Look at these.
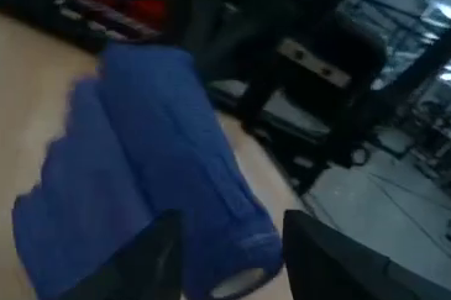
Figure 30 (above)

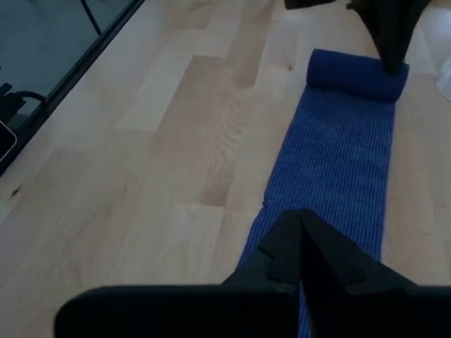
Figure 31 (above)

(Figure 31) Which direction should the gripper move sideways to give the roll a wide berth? left
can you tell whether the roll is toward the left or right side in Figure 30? left
